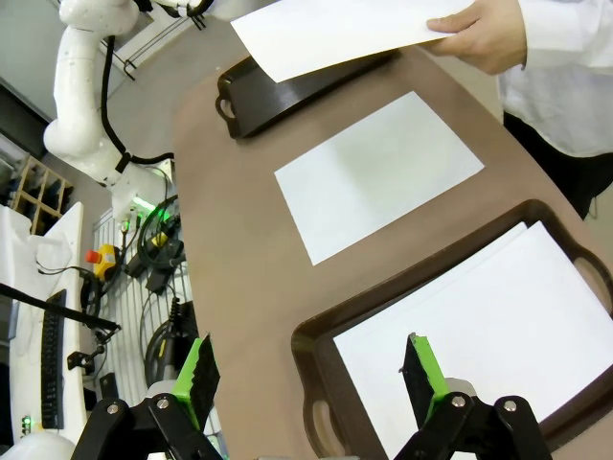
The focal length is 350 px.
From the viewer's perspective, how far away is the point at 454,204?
1.500 ft

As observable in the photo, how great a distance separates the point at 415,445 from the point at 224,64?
3203mm

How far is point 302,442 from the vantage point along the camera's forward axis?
0.41 metres

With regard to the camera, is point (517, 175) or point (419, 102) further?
point (419, 102)

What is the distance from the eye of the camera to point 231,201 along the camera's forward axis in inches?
25.13

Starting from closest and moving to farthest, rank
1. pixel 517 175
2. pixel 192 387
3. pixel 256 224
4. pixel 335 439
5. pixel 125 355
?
1. pixel 192 387
2. pixel 335 439
3. pixel 517 175
4. pixel 256 224
5. pixel 125 355

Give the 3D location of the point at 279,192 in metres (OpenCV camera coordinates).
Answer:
(-0.052, -0.084, 0.598)

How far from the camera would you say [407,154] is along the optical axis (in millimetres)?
522

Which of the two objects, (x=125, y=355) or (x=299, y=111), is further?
(x=125, y=355)

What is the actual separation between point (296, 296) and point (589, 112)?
570 mm

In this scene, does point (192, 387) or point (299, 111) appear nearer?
point (192, 387)

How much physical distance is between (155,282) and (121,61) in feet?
13.90

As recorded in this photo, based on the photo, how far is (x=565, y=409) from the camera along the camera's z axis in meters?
0.28

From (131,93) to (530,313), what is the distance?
4.32 meters

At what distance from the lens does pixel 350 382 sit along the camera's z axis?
0.41 metres

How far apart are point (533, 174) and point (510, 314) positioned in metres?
0.21

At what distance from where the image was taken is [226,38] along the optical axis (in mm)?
2991

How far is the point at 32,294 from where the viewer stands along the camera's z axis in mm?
781

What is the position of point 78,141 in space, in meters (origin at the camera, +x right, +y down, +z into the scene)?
(-0.534, -0.229, 0.653)

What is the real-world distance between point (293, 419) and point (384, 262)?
0.25m

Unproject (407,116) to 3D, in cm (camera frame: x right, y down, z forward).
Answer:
(17.0, -21.3, 55.5)

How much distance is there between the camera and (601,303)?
30.9 centimetres

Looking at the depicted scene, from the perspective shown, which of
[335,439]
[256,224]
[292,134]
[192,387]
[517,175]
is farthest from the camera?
[292,134]
